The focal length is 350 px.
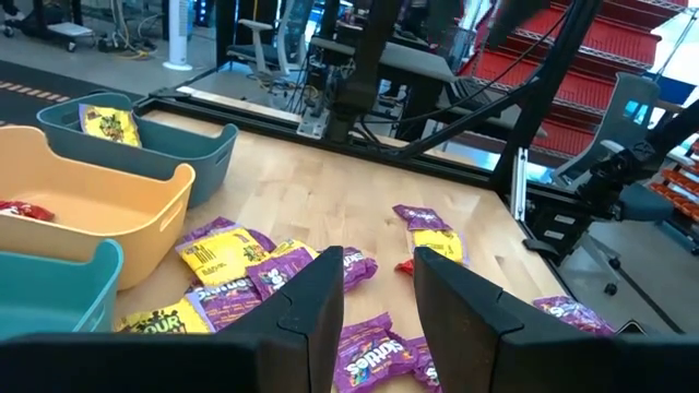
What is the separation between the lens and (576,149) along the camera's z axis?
9.255ft

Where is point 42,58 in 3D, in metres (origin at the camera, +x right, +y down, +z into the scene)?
(-2.741, -1.253, 3.096)

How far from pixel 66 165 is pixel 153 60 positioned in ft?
13.624

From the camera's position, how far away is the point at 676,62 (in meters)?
2.786

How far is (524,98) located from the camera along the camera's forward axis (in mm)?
697

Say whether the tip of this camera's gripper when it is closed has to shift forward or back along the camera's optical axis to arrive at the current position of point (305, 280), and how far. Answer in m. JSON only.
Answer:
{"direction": "back", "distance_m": 0.030}

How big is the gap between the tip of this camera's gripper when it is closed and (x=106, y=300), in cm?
21.8

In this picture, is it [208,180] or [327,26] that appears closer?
[208,180]

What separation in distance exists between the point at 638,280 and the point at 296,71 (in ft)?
10.007

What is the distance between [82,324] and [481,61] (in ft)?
9.465

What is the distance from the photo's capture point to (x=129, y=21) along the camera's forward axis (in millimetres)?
3980

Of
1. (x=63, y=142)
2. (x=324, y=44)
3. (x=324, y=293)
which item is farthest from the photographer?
(x=324, y=44)

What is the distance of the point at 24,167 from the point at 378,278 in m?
0.408

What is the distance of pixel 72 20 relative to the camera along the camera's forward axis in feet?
11.957

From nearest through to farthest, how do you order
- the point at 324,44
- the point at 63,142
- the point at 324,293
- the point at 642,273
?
the point at 324,293 < the point at 63,142 < the point at 324,44 < the point at 642,273

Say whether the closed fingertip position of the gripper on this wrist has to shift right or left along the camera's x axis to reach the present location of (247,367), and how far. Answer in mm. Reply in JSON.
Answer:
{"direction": "left", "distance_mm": 21}

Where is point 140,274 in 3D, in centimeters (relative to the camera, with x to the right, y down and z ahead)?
(-19.2, 6.7, 31.9)

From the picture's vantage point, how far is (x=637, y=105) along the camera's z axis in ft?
7.175

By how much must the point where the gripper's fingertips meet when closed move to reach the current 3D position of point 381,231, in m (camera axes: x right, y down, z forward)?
(0.033, 0.027, 0.410)

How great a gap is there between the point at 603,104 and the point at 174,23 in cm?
394.7

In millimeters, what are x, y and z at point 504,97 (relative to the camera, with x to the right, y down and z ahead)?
(298, -202, 694)

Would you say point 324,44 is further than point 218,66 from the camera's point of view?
No

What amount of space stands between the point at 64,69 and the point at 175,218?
371.2 cm

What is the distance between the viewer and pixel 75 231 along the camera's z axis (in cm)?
26.1

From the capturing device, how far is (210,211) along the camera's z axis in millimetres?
459

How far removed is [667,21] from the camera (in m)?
2.684

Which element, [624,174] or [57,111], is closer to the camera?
[57,111]
